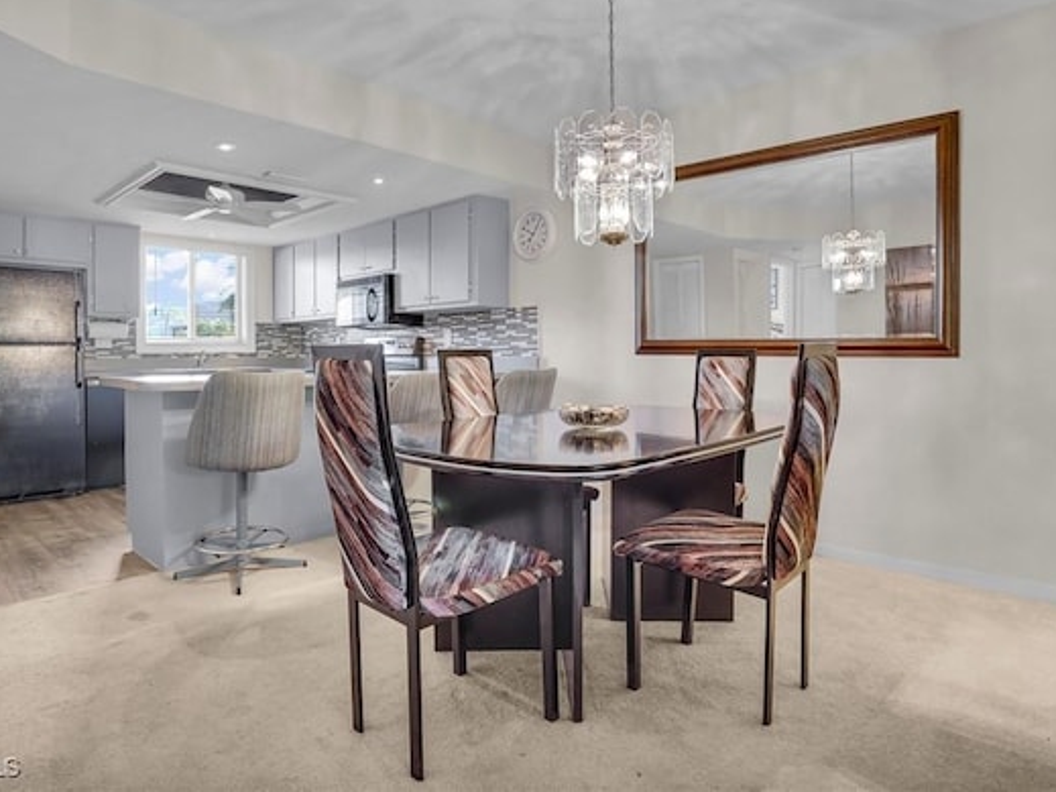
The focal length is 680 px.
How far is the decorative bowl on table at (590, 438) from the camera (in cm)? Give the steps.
Opposite edges: (560, 439), (628, 439)
Actual size ≈ 19.0 cm
Size in the image = 628 - 560 = 68 px
Depth = focal length · actual size / size in the image = 680 · 19.0 / 68 = 190.0 cm
